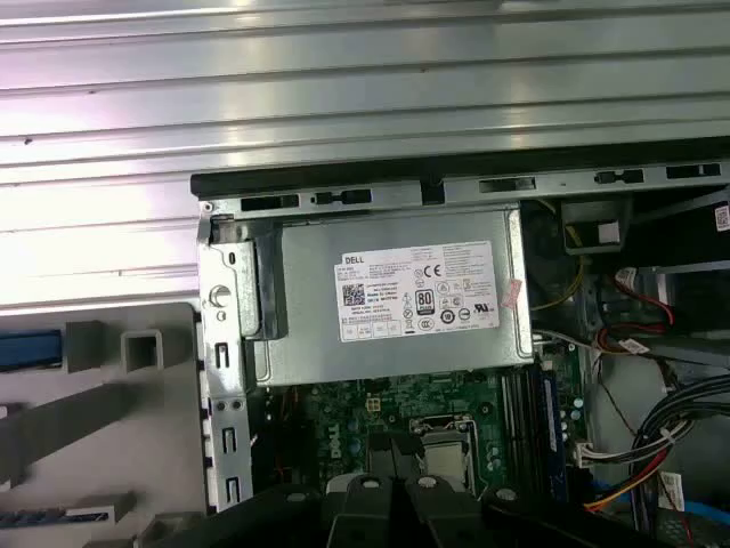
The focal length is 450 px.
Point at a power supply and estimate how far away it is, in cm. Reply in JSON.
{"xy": [388, 297], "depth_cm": 21.9}
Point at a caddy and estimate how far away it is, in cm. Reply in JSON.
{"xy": [86, 417], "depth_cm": 31.5}
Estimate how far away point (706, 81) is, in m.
0.39
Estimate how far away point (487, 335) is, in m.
0.22
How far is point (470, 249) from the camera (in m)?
0.22
